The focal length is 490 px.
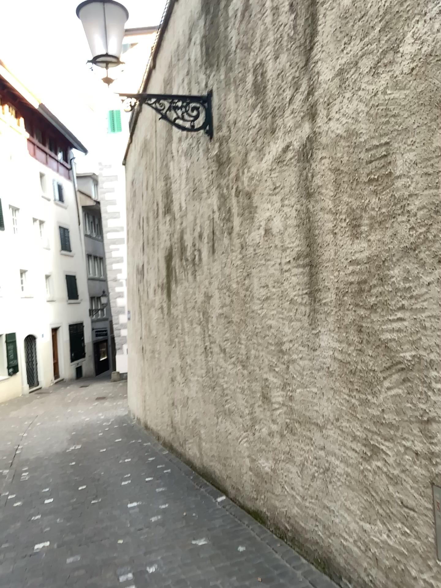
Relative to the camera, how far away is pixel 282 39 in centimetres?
307

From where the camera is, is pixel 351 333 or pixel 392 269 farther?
pixel 351 333

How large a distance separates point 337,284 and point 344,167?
1.89ft

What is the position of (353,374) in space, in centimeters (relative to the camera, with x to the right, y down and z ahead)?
(65, 42, 237)

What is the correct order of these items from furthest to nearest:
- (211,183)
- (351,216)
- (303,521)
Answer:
(211,183) > (303,521) > (351,216)

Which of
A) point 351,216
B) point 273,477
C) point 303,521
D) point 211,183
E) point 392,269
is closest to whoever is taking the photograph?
point 392,269

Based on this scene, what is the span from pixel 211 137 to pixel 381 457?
134 inches

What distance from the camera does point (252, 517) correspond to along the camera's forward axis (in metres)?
3.99

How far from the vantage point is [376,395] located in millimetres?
2184

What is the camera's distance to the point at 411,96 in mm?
1895

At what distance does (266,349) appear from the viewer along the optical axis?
345 centimetres

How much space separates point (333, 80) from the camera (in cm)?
247

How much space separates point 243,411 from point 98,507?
1872 millimetres

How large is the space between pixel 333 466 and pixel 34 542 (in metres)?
2.80

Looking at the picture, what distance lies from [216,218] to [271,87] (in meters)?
1.54

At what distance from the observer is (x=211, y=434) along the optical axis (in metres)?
4.99

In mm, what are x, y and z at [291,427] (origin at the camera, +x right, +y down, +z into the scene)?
(458, 885, 3100)

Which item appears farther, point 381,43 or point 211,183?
point 211,183

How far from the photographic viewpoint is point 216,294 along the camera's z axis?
4695 millimetres

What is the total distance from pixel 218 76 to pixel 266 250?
2.01 m

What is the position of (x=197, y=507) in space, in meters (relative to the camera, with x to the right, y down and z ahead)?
(-0.20, 1.96, 4.35)

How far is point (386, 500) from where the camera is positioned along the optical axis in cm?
215

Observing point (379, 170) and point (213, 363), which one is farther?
point (213, 363)
